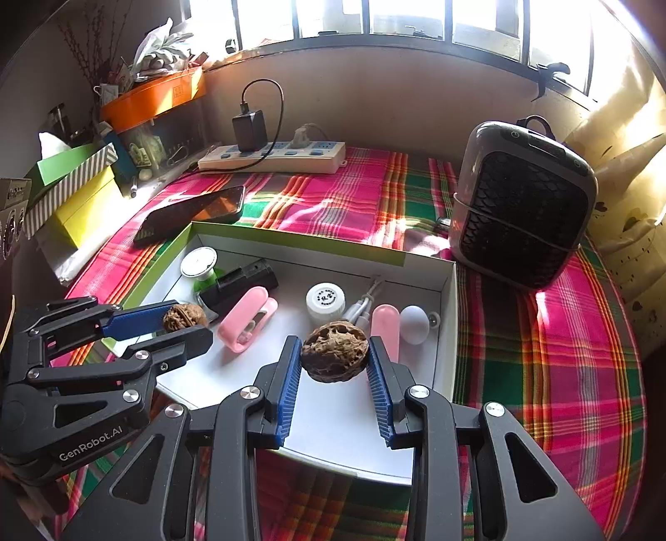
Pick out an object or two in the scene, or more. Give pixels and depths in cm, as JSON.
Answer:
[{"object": "pink tube", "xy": [385, 329], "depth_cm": 15.1}, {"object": "white cap", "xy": [326, 300], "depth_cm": 17.3}]

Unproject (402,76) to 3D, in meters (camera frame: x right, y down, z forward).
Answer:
(0.120, -0.342, 0.320)

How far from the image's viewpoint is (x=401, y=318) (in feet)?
0.515

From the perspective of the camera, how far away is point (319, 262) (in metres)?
0.209

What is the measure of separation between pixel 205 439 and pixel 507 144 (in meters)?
0.222

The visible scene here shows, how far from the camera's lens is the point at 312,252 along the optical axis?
0.204 meters

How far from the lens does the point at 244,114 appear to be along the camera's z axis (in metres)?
0.332

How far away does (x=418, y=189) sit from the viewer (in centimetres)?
31.1

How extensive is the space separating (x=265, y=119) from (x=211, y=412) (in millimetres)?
555

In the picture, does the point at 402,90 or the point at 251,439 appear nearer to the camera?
the point at 251,439

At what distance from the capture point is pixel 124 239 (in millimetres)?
283

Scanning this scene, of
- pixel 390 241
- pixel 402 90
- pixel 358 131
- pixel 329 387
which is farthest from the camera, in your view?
pixel 358 131

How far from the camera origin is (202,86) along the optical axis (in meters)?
0.392

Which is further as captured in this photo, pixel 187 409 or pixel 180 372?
pixel 180 372

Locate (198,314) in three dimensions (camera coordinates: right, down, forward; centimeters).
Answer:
(-7.7, 2.0, 13.5)

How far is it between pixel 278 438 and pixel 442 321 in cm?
14.0

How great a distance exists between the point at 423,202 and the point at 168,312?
0.932 feet

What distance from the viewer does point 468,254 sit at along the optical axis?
0.194 metres
